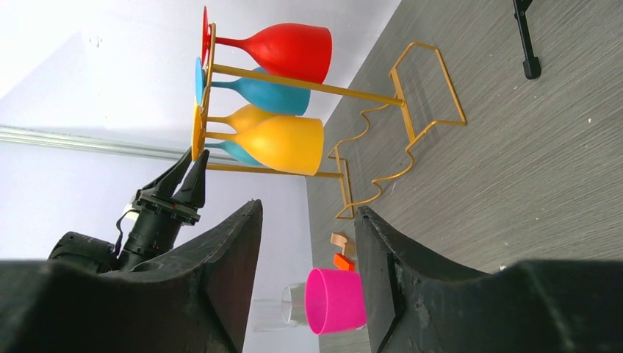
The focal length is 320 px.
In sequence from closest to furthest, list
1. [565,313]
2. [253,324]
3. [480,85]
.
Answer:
[565,313] → [480,85] → [253,324]

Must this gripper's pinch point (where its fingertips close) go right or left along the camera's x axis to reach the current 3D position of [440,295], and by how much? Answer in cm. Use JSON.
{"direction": "right", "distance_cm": 2.3}

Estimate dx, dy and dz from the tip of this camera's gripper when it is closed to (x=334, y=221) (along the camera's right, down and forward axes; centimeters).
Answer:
(5.6, 9.3, 64.3)

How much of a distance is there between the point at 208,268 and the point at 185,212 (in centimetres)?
37.0

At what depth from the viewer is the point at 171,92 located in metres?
0.79

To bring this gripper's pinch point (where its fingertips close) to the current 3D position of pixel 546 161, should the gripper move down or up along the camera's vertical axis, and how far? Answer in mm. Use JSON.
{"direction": "up", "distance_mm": 33}

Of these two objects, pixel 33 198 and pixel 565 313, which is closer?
pixel 565 313

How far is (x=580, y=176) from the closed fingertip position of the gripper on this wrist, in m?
0.29

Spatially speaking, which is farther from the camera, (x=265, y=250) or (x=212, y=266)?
(x=265, y=250)

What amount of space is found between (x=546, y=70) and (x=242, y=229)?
0.37 meters

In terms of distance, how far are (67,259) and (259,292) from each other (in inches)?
23.04

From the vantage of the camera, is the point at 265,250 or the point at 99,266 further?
the point at 265,250

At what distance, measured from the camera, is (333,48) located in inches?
28.69

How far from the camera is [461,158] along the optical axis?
16.73 inches

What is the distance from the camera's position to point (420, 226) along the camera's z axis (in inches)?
19.25

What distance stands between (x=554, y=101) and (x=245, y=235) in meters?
0.35

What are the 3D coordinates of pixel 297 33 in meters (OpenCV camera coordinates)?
(-0.022, -0.195, 0.429)

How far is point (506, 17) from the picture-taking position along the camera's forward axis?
0.38 m

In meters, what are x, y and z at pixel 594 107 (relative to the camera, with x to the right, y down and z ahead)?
(0.255, -0.064, 0.285)

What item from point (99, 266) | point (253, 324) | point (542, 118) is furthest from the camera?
point (253, 324)

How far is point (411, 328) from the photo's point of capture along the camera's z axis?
0.214 feet

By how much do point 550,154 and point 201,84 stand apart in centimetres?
42.4

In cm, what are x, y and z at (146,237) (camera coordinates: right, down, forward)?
(-21.4, 7.6, 40.5)

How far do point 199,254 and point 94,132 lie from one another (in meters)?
1.00

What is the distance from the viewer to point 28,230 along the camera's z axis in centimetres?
76.4

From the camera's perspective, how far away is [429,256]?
8.8 cm

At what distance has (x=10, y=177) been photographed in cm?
80.5
